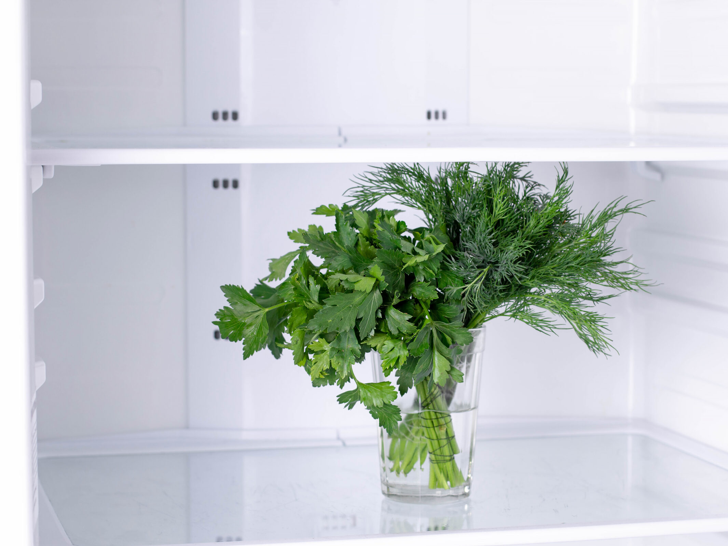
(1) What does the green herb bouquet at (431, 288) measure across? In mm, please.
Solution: 256 mm
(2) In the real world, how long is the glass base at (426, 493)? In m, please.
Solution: 0.06 m
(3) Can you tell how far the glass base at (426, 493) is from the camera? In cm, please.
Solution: 86 cm
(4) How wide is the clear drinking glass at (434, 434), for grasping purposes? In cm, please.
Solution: 8 cm
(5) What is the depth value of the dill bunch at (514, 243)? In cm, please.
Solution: 82 cm
